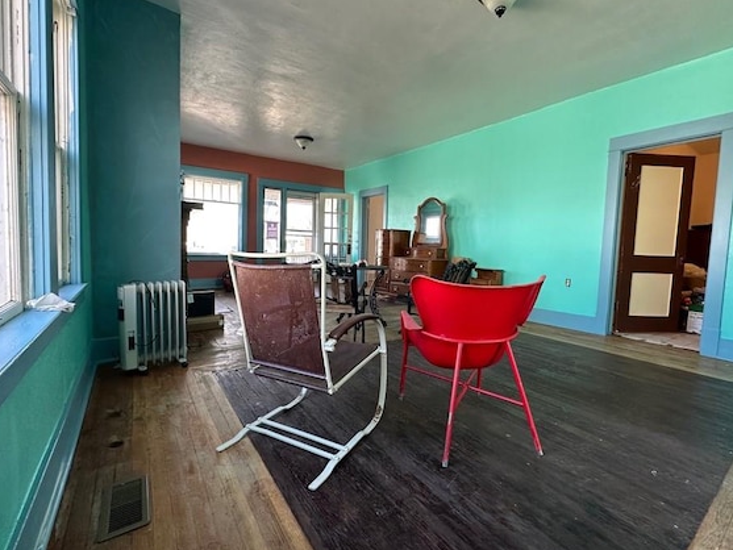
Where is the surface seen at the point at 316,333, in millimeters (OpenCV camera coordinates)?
(-204, 240, 1453)

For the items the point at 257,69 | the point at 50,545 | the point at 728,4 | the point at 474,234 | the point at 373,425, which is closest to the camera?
the point at 50,545

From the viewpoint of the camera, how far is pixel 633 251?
4004 millimetres

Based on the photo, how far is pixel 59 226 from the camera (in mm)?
1995

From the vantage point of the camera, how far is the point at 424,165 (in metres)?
6.33

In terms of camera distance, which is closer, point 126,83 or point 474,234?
point 126,83

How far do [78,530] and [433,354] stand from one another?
4.86 ft

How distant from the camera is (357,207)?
26.4 ft

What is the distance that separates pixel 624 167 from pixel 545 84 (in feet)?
4.22

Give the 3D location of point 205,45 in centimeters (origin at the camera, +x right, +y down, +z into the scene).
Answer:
(-149, -214, 327)

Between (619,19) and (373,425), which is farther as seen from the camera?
(619,19)

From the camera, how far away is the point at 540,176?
4.53 m

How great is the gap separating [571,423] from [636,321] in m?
3.00

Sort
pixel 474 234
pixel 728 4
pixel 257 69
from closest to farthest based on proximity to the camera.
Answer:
pixel 728 4, pixel 257 69, pixel 474 234

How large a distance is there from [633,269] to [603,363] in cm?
170

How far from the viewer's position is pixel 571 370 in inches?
111

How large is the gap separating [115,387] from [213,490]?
140 cm

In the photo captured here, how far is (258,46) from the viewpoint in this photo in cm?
324

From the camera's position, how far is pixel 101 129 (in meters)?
2.62

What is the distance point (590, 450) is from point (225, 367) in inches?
95.6

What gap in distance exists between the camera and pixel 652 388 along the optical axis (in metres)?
2.47

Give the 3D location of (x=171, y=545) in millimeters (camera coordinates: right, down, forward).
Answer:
(-614, 853, 1133)

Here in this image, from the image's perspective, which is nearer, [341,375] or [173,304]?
[341,375]
